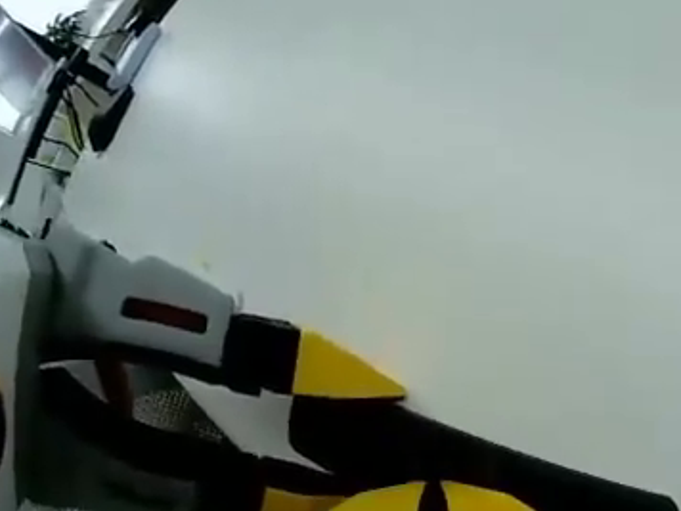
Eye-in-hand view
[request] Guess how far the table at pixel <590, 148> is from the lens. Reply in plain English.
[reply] The camera is 12.0 cm from the table at pixel <590, 148>.
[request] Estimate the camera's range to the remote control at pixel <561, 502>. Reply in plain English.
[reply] The depth is 8.1 cm.
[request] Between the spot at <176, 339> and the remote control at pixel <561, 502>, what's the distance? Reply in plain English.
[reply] Estimated: 11.0 cm.
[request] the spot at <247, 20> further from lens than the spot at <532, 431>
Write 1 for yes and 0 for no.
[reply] 1
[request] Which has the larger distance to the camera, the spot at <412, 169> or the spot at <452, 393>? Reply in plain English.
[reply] It would be the spot at <412, 169>.
